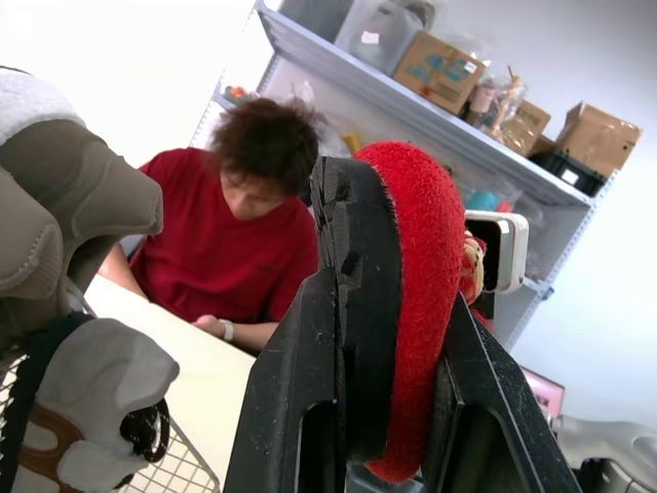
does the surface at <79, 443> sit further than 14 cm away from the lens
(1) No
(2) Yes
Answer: 2
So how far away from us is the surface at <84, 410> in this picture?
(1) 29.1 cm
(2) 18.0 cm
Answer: 2
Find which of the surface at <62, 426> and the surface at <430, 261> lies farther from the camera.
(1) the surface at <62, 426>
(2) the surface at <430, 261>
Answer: 1
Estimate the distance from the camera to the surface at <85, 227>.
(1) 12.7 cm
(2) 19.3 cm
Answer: 2
